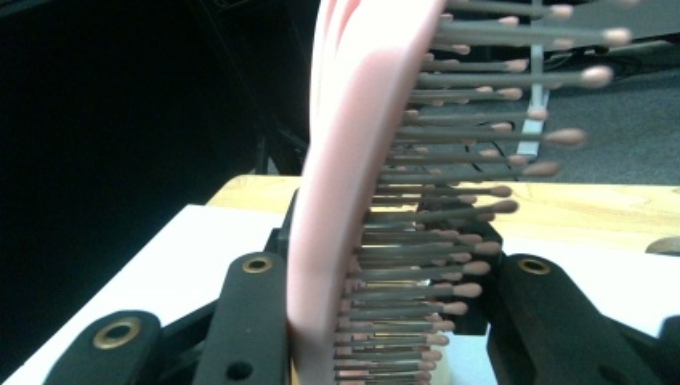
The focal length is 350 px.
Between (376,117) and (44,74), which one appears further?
(44,74)

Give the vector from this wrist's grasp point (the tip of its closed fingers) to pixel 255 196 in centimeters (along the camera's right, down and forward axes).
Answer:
(-12.9, 0.0, 38.9)

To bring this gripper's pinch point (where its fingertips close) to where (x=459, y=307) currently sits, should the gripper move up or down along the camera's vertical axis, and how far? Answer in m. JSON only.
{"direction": "down", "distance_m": 0.018}

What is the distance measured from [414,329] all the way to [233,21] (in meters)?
1.360

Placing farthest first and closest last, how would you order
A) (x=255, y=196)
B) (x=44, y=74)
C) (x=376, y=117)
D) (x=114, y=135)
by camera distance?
(x=114, y=135), (x=44, y=74), (x=255, y=196), (x=376, y=117)

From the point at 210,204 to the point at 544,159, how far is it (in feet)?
3.836

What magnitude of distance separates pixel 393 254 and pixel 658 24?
1576mm

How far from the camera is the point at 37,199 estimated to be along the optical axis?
835 millimetres

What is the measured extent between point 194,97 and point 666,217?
127.3 centimetres

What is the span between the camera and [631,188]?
30.9 centimetres

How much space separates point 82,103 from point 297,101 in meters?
0.810

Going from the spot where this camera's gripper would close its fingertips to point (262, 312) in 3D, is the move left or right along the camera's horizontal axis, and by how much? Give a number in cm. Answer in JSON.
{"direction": "left", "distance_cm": 2.2}

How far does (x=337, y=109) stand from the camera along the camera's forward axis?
48 mm

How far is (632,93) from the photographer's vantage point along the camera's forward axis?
1349 mm

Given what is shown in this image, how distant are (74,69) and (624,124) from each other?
1.739 m

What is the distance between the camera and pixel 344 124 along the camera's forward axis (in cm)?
4.9

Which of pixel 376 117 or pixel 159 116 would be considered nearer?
pixel 376 117

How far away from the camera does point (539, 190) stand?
1.126 ft

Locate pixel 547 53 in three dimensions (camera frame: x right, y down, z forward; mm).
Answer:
(827, -549, 1374)

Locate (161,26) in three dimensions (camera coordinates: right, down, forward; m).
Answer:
(-0.561, -0.521, 1.089)

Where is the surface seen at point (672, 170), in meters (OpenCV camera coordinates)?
(0.985, -0.062, 1.024)

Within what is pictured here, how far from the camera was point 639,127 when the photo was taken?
1201 millimetres

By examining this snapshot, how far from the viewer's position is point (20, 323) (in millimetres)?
802

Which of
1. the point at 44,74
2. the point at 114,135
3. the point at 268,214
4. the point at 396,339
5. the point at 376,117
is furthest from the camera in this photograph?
the point at 114,135

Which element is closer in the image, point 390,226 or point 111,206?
point 390,226

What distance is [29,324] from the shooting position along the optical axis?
818 millimetres

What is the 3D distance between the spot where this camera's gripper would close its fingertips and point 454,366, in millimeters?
169
